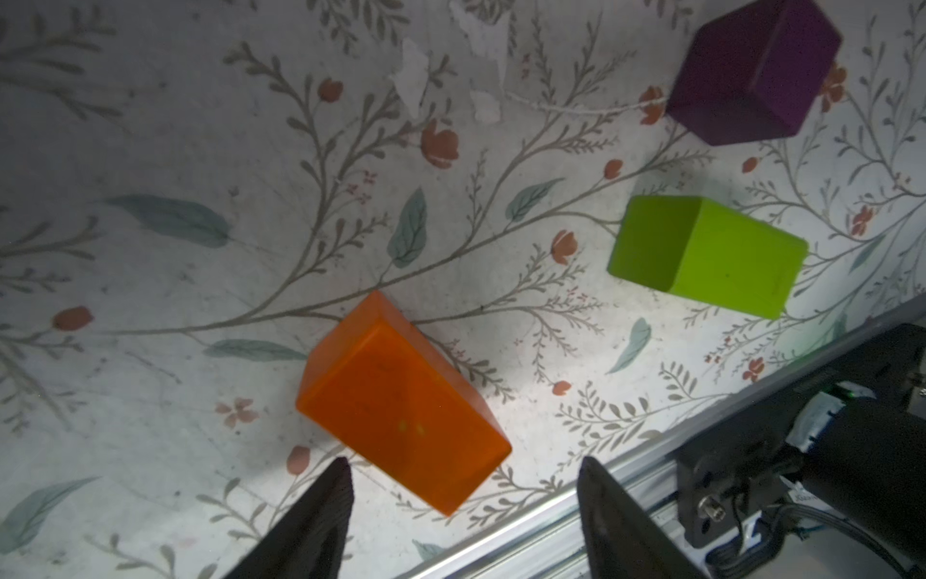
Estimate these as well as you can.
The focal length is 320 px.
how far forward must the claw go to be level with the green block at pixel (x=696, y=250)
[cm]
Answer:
Looks like 3.5 cm.
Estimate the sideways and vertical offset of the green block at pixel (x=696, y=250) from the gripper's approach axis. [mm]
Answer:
It's 74 mm right and 52 mm up in the gripper's frame.
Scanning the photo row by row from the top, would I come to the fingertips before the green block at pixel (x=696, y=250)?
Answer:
No.
